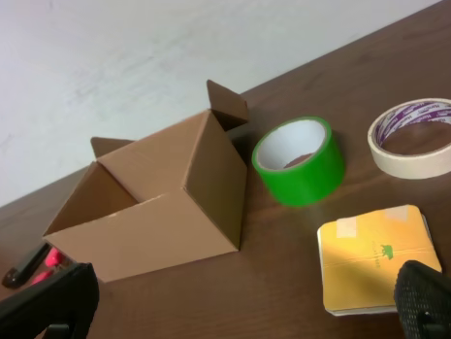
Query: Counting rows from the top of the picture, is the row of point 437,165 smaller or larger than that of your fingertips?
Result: Smaller
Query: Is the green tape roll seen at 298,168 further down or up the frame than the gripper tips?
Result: Up
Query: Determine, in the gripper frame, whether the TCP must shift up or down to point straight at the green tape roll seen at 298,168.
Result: Down
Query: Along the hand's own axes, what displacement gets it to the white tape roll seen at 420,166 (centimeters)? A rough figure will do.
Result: 15 cm to the right / 4 cm down / 18 cm forward
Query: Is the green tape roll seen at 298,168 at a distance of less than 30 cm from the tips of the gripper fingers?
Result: Yes
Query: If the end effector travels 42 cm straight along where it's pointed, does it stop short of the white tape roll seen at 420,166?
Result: No
